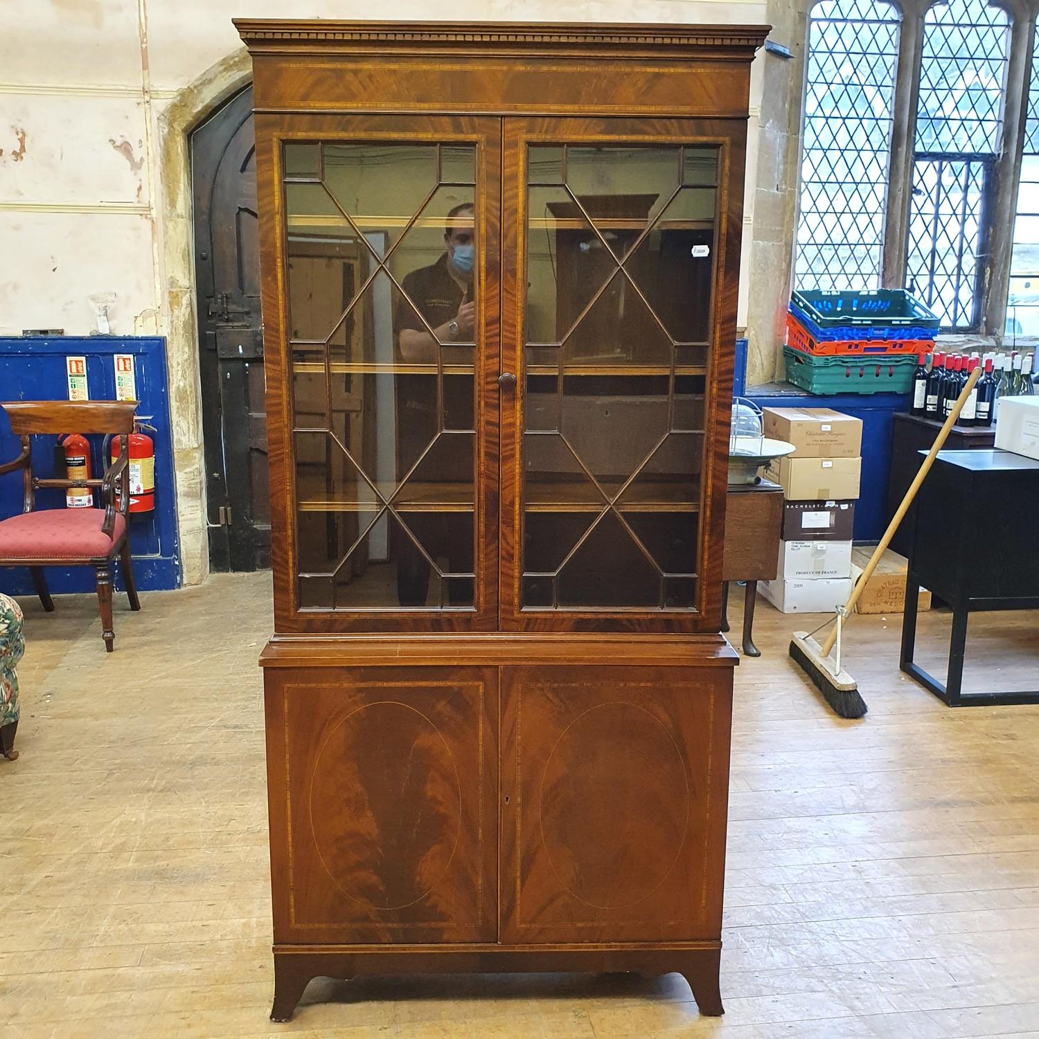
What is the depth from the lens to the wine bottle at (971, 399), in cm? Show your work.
Edge pixels: (974, 355), (966, 426)
Real size across the view ≈ 35.6 cm
Size in pixels = √((974 − 966)² + (426 − 355)²) = 71 px
Focal length ≈ 1070 px
Distance = focal length × real size ÷ size in pixels = 1070 × 35.6 ÷ 71 = 536.5 cm
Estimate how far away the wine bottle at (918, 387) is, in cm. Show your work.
Edge pixels: (923, 353), (916, 414)
Real size across the view ≈ 32.0 cm
Size in pixels = √((923 − 916)² + (414 − 353)²) = 61 px
Distance = focal length × real size ÷ size in pixels = 1070 × 32.0 ÷ 61 = 561.3 cm
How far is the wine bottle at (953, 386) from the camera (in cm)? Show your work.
Edge pixels: (962, 357), (942, 414)
Real size across the view ≈ 30.7 cm
Size in pixels = √((962 − 942)² + (414 − 357)²) = 60 px
Distance = focal length × real size ÷ size in pixels = 1070 × 30.7 ÷ 60 = 547.5 cm
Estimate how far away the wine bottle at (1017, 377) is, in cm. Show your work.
Edge pixels: (1015, 353), (1016, 395)
Real size across the view ≈ 21.6 cm
Size in pixels = √((1016 − 1015)² + (395 − 353)²) = 42 px
Distance = focal length × real size ÷ size in pixels = 1070 × 21.6 ÷ 42 = 550.3 cm
